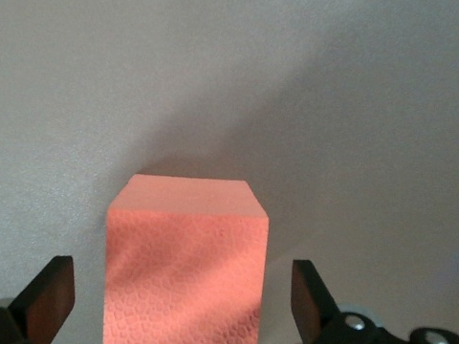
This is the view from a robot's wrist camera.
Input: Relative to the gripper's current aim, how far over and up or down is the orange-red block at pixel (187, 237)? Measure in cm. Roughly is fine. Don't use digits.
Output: Zero centimetres to the right, three centimetres up
